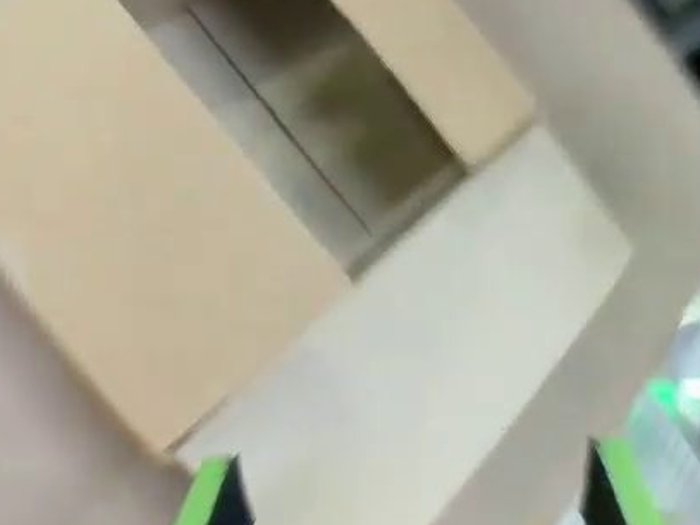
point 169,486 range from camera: 14.6 inches
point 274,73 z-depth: 18.7 inches
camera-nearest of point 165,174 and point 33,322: Point 165,174
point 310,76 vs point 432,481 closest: Point 432,481
